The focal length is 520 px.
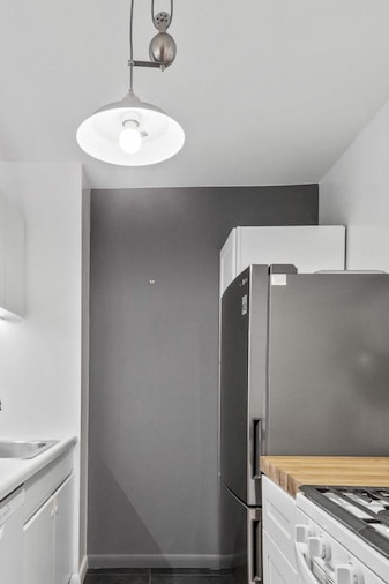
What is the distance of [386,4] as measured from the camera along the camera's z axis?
79.7 inches

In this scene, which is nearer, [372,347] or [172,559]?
[372,347]

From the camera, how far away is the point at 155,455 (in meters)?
3.34

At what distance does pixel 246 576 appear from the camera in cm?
201

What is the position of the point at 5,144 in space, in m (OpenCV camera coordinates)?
(-1.06, -0.80, 2.98)

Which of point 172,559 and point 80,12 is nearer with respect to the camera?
point 80,12

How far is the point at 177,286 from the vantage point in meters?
3.55

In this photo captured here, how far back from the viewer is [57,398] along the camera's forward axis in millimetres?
3001

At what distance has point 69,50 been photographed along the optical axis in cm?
218

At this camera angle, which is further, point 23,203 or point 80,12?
point 23,203

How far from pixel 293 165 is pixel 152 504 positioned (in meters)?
2.33

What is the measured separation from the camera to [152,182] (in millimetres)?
3579

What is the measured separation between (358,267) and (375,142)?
612 millimetres

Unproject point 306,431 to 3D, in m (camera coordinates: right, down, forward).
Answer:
(0.47, 0.59, 2.14)

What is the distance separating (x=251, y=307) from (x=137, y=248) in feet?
5.04

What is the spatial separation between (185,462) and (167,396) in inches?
18.0

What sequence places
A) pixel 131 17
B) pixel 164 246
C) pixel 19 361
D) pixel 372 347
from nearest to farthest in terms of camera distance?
1. pixel 131 17
2. pixel 372 347
3. pixel 19 361
4. pixel 164 246

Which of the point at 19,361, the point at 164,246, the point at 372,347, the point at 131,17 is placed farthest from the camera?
the point at 164,246

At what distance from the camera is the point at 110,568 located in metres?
3.17

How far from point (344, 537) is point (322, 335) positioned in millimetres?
1221

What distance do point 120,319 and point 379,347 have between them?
1789 millimetres

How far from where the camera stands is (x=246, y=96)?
8.43 feet

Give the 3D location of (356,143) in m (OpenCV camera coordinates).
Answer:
(0.86, -0.77, 3.05)
